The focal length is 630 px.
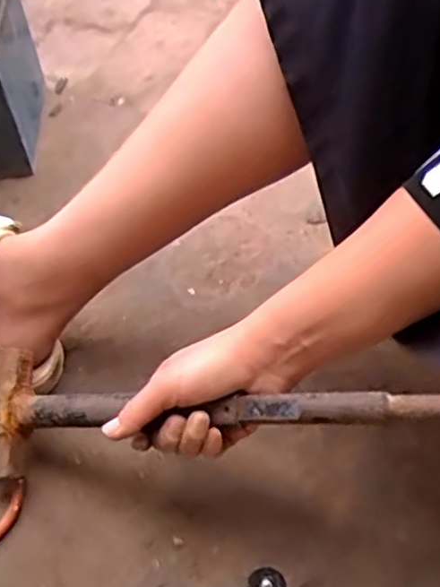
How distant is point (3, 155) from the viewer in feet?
2.444

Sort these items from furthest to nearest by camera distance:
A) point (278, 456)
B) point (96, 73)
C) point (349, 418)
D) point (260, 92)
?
point (96, 73) > point (278, 456) > point (260, 92) > point (349, 418)

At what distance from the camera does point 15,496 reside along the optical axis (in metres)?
0.499

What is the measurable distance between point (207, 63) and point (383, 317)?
208 mm

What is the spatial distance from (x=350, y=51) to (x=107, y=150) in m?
0.468

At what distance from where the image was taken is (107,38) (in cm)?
90.6

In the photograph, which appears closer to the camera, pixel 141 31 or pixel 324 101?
pixel 324 101

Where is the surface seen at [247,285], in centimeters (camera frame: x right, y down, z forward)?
(2.8, -0.8, 63.2)

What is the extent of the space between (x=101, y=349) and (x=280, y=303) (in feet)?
0.818

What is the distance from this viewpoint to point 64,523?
0.493 m

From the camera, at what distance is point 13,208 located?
72.0 centimetres

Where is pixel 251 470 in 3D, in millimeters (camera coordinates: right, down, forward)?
(26, 146, 512)

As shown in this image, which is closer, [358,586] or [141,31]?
[358,586]

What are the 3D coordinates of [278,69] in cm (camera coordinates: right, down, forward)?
(3.7, -14.4, 40.8)

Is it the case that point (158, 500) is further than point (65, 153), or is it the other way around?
point (65, 153)

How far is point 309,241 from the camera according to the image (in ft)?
2.173

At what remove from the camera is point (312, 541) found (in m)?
0.478

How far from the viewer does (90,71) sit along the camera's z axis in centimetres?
86.4

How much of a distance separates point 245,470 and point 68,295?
204 mm

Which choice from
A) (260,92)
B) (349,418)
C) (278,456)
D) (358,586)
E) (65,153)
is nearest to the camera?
(349,418)

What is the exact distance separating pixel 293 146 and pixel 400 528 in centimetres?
30.1

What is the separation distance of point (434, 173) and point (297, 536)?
0.289 m

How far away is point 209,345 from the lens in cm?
41.3
